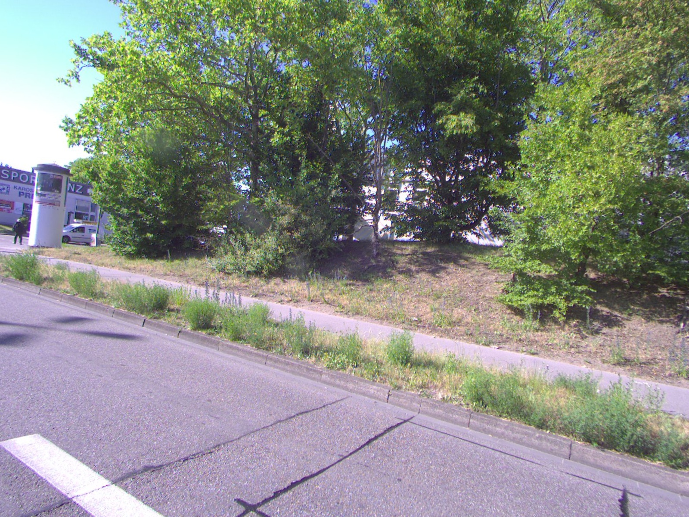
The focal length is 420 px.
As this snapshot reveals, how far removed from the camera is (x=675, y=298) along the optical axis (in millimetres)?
9837

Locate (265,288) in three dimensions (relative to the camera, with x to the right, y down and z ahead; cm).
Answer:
(-241, 87, 1286)

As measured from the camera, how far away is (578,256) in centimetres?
906

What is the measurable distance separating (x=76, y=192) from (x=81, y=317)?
176ft

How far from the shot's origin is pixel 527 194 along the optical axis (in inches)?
445

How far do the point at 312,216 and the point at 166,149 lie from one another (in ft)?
20.4

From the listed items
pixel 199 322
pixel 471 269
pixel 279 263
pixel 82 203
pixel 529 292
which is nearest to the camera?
pixel 199 322

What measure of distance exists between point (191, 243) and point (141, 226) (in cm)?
203

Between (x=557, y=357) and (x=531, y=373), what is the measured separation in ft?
8.72

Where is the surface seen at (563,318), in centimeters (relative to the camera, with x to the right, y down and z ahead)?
(464, 121, 892)

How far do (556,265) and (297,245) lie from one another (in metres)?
7.67

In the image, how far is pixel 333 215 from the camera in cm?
1521

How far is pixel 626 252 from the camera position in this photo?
886 cm

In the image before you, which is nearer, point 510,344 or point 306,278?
point 510,344

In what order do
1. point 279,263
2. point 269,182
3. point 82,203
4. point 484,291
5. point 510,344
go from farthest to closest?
point 82,203 → point 269,182 → point 279,263 → point 484,291 → point 510,344

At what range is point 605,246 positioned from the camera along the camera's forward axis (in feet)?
29.6

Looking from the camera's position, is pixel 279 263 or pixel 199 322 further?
pixel 279 263

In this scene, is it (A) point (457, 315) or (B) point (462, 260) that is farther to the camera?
(B) point (462, 260)

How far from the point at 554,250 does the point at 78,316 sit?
407 inches

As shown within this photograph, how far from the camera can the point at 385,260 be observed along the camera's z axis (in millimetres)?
14138

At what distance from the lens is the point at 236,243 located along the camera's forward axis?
15.3m

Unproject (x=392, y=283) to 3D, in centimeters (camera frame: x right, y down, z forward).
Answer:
(141, 71, 1252)

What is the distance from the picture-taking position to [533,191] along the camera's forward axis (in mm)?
10827
